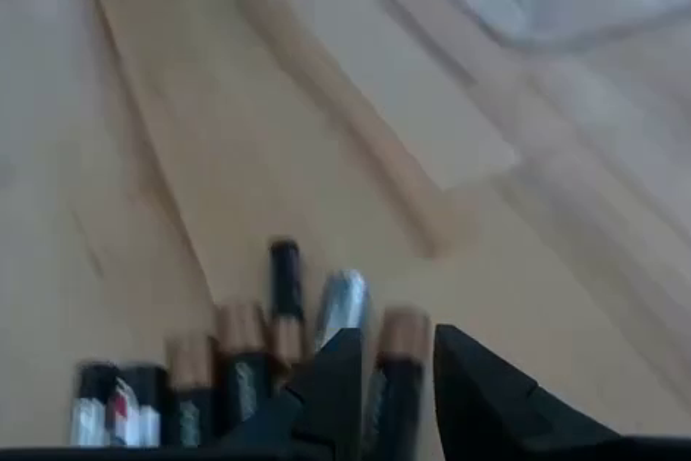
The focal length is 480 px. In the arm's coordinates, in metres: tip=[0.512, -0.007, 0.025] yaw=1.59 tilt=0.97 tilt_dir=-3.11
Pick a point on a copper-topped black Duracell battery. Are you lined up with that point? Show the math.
Copper-topped black Duracell battery: at (404, 346)
Spot straight below the gripper: (380, 383)
Offset right in the image ≈ 0.007 m
Offset up in the image ≈ 0.012 m
Image right, in the arm's axes = (cos(yaw), sin(yaw)) = (cos(1.59), sin(1.59)) = (-0.019, 1.000)
Image up, in the arm's axes = (-sin(yaw), cos(yaw)) = (-1.000, -0.019)
Move = offset right × image right + offset up × image up = 0.007 × (-0.019, 1.000) + 0.012 × (-1.000, -0.019) = (-0.012, 0.007) m
Goal = tip + move = (0.512, -0.007) + (-0.012, 0.007) = (0.500, 0.000) m
Length of the move = √((-0.012)² + 0.007²) = 0.014 m
Lined up (within 0.02 m)? 0.014 < 0.02, so yes
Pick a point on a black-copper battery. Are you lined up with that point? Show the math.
Black-copper battery: at (245, 370)
Spot straight below the gripper: (380, 383)
Offset right in the image ≈ -0.036 m
Offset up in the image ≈ 0.002 m
Image right, in the arm's axes = (cos(yaw), sin(yaw)) = (cos(1.59), sin(1.59)) = (-0.019, 1.000)
Image up, in the arm's axes = (-sin(yaw), cos(yaw)) = (-1.000, -0.019)
Move = offset right × image right + offset up × image up = -0.036 × (-0.019, 1.000) + 0.002 × (-1.000, -0.019) = (-0.001, -0.036) m
Goal = tip + move = (0.512, -0.007) + (-0.001, -0.036) = (0.511, -0.043) m
Length of the move = √((-0.001)² + (-0.036)²) = 0.036 m
Lined up (within 0.02 m)? 0.036 ≥ 0.02, so no
